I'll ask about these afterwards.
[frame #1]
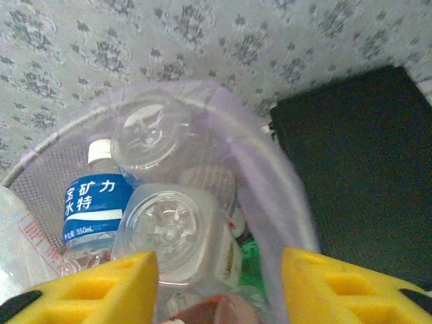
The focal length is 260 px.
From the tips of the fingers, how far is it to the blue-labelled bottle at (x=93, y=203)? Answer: Roughly 5.2 inches.
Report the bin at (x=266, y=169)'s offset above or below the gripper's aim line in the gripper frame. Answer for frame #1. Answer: Up: 0.4 inches.
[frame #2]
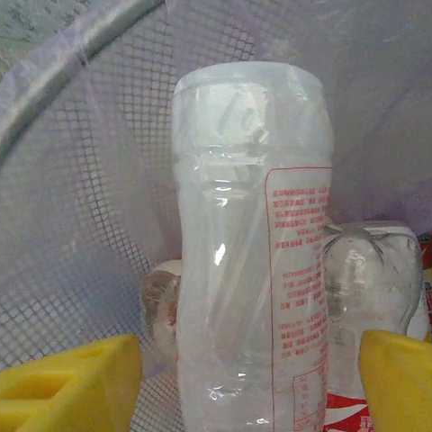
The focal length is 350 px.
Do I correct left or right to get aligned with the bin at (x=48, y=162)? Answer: Left.
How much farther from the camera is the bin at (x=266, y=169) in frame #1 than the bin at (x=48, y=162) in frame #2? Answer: 1.1 inches.
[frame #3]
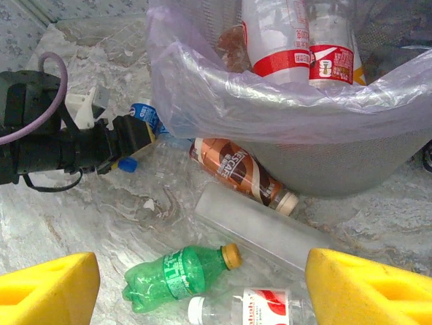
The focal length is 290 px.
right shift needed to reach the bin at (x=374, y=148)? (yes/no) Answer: Yes.
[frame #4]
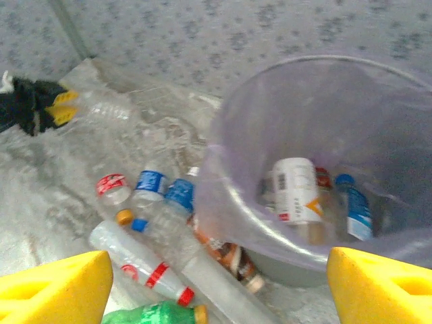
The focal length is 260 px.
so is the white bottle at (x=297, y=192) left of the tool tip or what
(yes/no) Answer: No.
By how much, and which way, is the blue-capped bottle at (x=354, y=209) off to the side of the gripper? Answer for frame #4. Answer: Right: 7.8 inches.
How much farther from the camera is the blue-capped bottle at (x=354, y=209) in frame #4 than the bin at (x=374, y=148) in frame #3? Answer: 6.0 inches.
